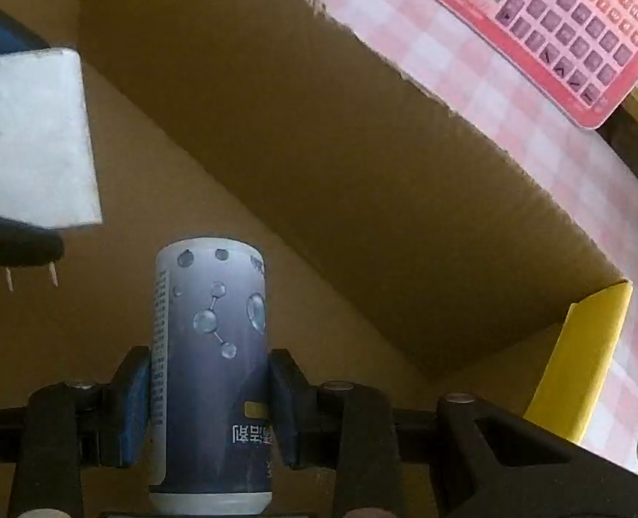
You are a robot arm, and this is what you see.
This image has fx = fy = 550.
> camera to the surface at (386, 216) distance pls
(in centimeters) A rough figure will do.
roughly 20 centimeters
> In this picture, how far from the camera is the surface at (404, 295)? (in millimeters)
roughly 220 millimeters
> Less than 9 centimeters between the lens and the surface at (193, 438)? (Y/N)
N
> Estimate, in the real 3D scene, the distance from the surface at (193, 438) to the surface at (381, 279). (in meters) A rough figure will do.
roughly 0.12 meters
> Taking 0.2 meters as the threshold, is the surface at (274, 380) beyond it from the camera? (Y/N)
N
